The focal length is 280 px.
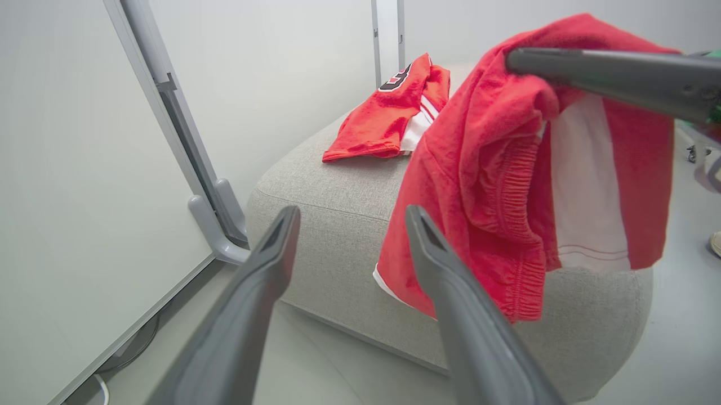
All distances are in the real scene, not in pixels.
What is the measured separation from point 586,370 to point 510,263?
23.6 centimetres

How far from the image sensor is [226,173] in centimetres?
70.8

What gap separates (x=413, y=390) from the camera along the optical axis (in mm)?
469

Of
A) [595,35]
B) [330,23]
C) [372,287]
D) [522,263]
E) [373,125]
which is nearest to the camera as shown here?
[595,35]

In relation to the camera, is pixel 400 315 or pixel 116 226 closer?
pixel 400 315

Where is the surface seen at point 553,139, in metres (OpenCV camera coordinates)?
(0.101, -0.028, 0.143)

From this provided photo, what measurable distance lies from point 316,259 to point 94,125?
17.59 inches

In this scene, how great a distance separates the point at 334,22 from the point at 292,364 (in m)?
1.11

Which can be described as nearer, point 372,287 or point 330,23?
point 372,287

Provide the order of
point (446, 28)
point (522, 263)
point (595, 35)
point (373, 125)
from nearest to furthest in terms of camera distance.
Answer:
point (595, 35) < point (522, 263) < point (373, 125) < point (446, 28)

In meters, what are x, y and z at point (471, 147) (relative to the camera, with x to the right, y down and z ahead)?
(0.054, -0.022, 0.135)

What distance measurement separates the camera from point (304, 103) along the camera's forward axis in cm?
95.4

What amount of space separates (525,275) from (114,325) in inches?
27.93

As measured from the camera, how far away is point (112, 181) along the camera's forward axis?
48.4cm

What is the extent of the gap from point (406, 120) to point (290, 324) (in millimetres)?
500

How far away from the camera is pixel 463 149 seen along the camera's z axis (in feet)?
0.46

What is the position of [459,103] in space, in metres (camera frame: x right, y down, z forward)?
(0.053, -0.048, 0.148)

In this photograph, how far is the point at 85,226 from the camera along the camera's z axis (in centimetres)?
45.5

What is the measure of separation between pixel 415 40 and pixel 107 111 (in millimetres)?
1257

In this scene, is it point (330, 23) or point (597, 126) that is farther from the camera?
point (330, 23)

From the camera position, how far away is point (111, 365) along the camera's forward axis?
0.55 m

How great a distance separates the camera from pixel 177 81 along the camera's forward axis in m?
0.56

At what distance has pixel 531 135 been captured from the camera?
128 mm
